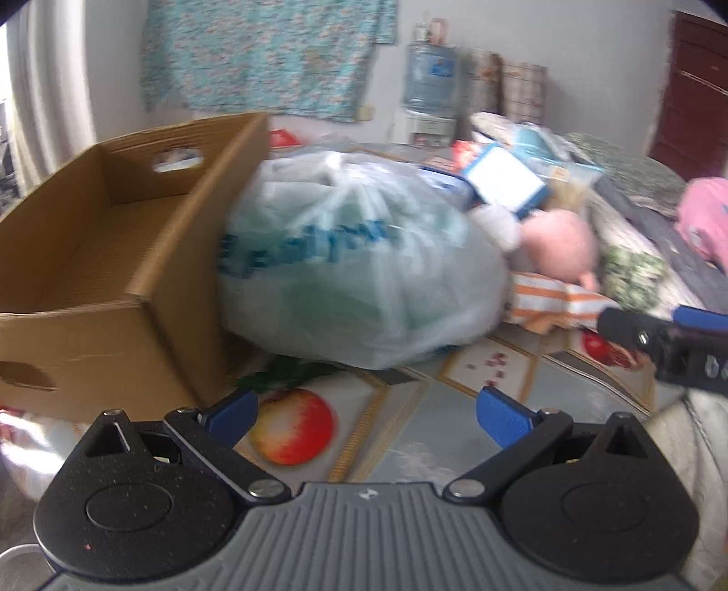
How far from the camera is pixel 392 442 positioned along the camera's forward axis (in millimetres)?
222

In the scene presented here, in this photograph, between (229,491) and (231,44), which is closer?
(229,491)

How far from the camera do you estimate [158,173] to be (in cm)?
41.1

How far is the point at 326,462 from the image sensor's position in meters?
0.21

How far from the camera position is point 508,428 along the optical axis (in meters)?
0.11

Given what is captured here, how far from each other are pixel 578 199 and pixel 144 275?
19.12 inches

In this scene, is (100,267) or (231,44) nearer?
(100,267)

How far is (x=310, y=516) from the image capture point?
5.3 centimetres

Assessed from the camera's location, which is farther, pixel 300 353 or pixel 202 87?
pixel 202 87

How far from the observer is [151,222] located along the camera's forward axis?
399 mm

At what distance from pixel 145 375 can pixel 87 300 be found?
0.794 feet

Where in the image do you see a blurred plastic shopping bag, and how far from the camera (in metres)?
(359, 272), 0.229 metres

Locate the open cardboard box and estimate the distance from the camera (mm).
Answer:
(122, 254), 347 mm

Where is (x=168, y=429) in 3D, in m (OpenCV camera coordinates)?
(-0.056, 0.033, 0.081)

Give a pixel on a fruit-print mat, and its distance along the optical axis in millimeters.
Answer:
(409, 409), 242 millimeters

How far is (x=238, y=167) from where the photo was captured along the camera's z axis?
267 mm

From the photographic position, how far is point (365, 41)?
61.17 inches

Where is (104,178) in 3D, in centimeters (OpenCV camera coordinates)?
(-42.3, -21.6, 39.9)

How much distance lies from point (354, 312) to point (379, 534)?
0.614ft

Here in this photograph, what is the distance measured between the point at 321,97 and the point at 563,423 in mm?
2117

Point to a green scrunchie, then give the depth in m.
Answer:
(632,275), 0.334 m

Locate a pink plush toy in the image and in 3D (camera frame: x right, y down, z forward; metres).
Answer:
(562,250), at (0.217, -0.070, 0.335)
